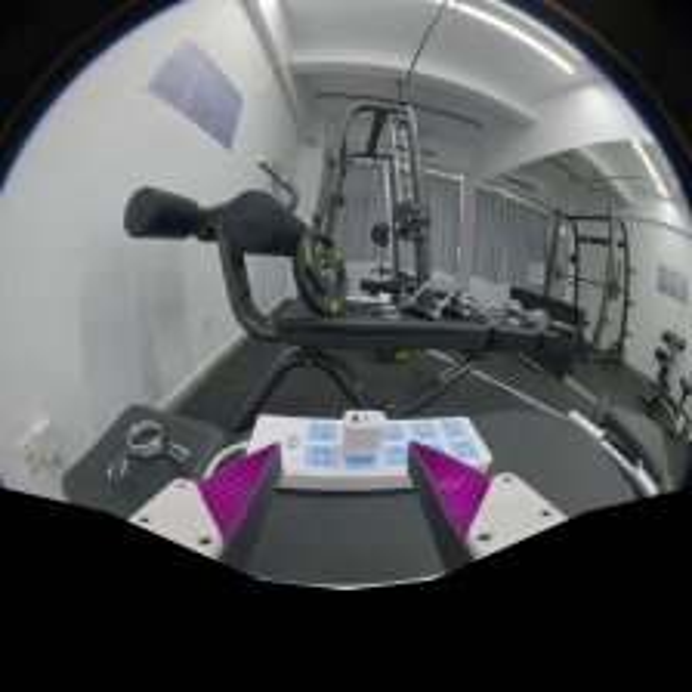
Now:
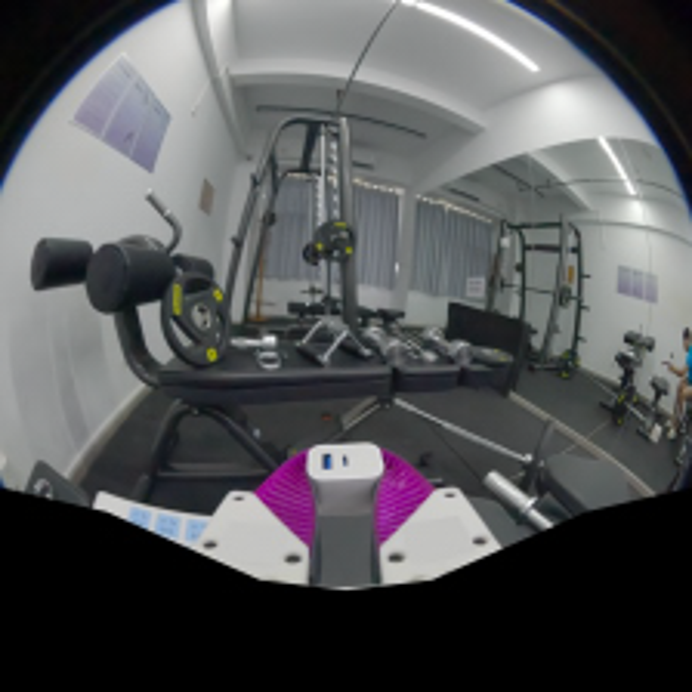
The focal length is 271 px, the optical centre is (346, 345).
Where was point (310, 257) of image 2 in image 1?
[378, 239]
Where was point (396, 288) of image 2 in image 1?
[459, 272]
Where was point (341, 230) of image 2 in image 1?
[417, 211]
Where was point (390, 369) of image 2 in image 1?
[487, 327]
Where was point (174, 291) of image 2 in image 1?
[306, 245]
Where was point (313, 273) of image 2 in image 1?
[380, 254]
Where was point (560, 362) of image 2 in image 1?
[608, 355]
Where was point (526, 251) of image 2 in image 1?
[579, 243]
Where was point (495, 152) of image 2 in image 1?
[548, 145]
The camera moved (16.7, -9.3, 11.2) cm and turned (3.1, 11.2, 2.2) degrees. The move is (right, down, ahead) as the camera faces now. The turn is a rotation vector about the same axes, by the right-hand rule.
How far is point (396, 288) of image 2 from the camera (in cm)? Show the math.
Match in image 1: (459, 272)
Lens distortion: too large to triangulate
Depth ≈ 448.2 cm
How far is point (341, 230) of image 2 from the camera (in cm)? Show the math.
Match in image 1: (417, 211)
Lens distortion: too large to triangulate
Depth ≈ 184.7 cm
